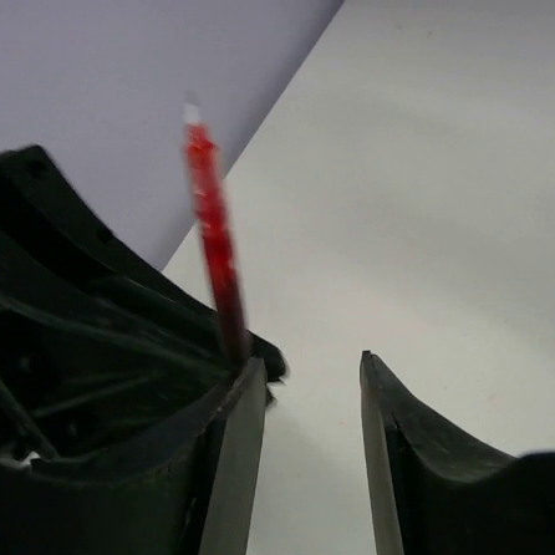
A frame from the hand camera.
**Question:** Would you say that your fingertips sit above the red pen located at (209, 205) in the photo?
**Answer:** No.

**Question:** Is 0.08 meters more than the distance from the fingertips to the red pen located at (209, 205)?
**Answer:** Yes.

